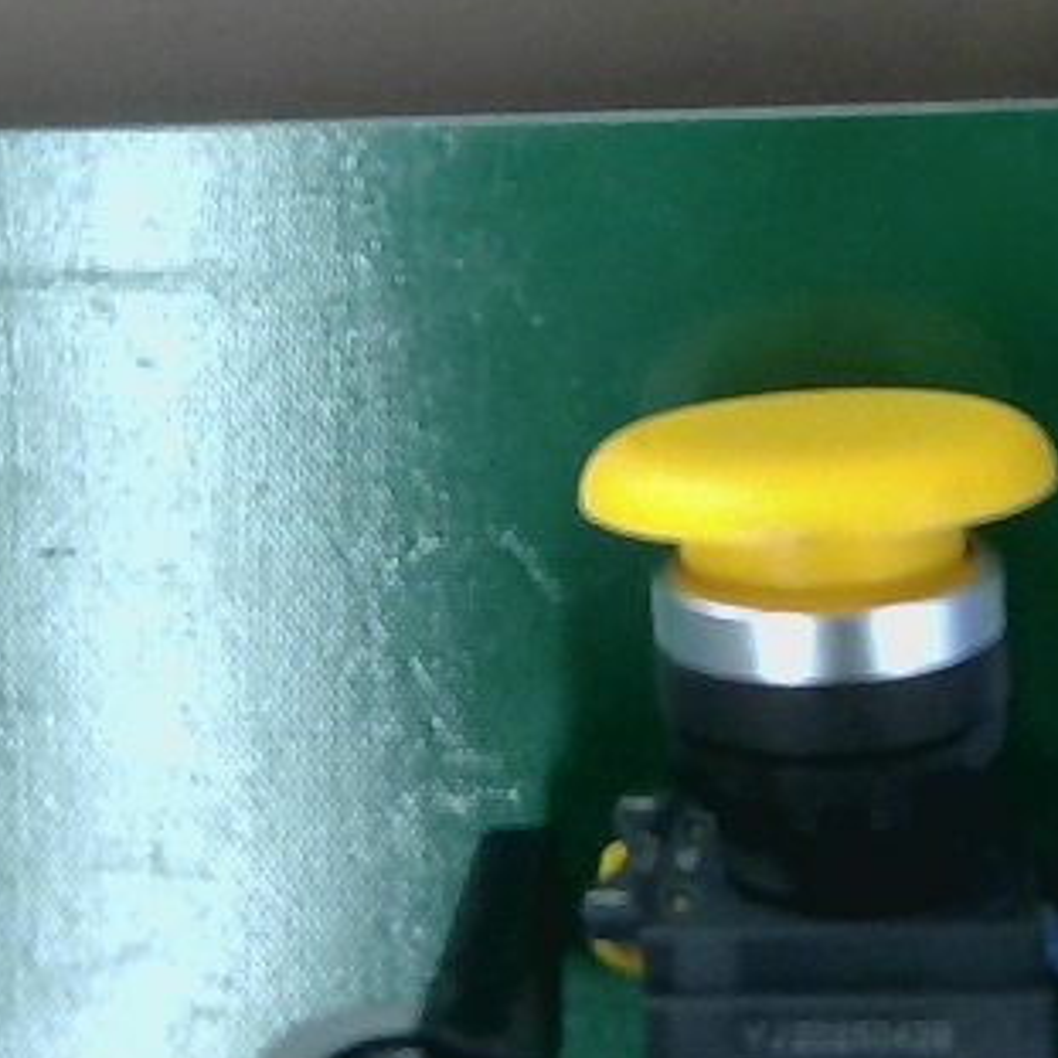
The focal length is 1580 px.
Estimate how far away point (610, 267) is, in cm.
15.4
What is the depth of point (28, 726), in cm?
16.2
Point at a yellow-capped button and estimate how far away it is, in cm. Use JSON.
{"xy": [824, 501], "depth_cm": 12.5}
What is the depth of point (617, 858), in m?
0.14
